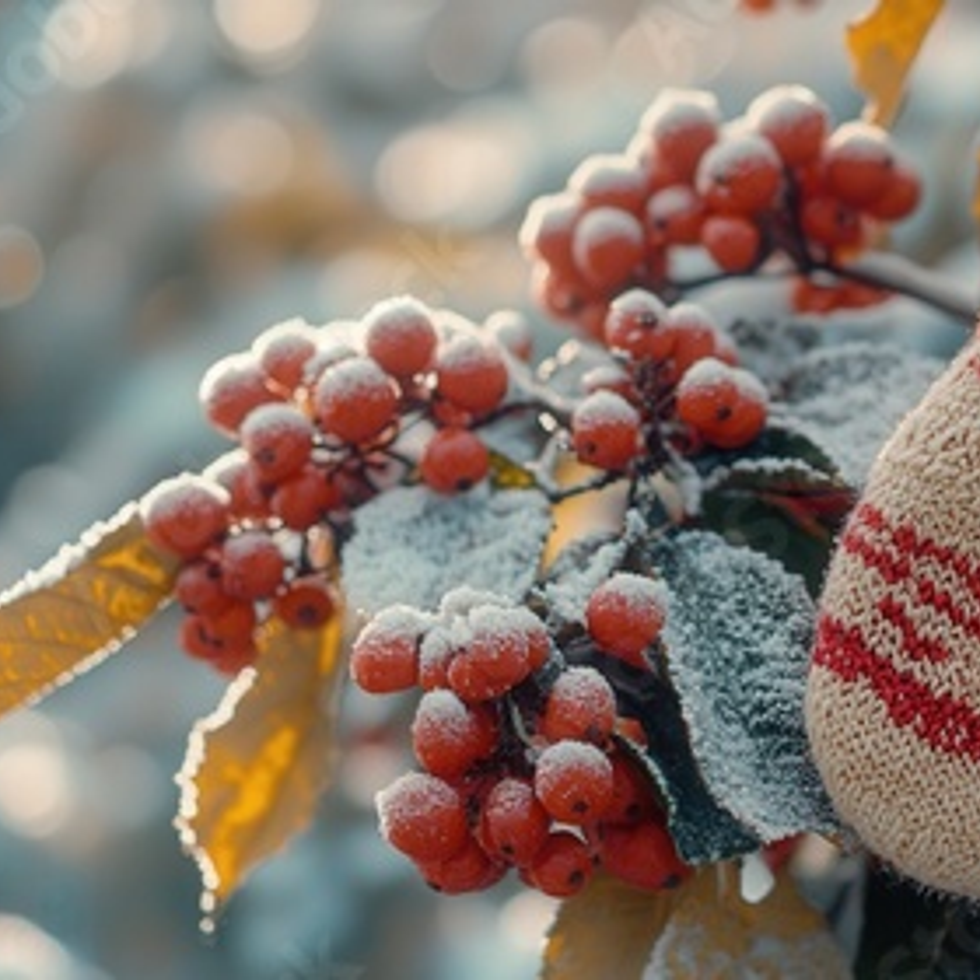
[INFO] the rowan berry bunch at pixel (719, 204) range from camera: 438mm
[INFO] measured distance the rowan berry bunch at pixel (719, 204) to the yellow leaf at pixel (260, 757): 108mm
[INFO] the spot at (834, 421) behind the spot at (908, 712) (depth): 61mm
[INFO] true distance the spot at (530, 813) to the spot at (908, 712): 49mm
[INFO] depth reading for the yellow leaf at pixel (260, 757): 434mm
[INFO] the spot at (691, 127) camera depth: 442mm
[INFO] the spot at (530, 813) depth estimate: 361mm
